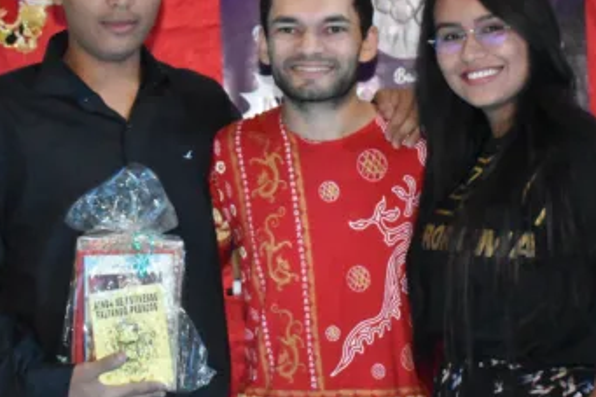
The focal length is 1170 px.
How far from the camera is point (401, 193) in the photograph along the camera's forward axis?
201 cm

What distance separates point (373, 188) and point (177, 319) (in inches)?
16.1

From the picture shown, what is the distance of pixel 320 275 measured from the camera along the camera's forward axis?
1.97m

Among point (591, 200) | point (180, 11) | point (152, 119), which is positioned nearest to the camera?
point (591, 200)

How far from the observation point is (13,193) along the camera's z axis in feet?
6.50

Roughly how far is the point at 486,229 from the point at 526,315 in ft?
0.47

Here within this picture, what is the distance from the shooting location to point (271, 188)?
6.59ft

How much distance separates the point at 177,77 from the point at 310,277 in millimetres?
497

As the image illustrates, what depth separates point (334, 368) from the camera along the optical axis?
1.96 meters

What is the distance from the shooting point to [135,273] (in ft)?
5.96

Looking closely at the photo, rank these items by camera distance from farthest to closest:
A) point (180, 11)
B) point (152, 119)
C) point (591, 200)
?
point (180, 11), point (152, 119), point (591, 200)

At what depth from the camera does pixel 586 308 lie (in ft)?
5.80

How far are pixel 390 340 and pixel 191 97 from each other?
1.91 feet

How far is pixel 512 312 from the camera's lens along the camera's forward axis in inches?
70.0

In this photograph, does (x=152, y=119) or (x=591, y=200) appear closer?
(x=591, y=200)

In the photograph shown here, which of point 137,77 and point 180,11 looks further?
point 180,11

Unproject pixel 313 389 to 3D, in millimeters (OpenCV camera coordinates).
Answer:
(26, 316, 1961)

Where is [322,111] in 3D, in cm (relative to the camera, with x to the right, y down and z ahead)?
(4, -15, 200)

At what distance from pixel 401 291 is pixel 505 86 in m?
0.39

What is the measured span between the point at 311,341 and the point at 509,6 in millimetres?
634

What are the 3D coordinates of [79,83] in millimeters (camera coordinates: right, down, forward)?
(-373, -197, 2002)

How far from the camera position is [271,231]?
6.53 feet

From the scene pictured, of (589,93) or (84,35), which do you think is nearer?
(84,35)
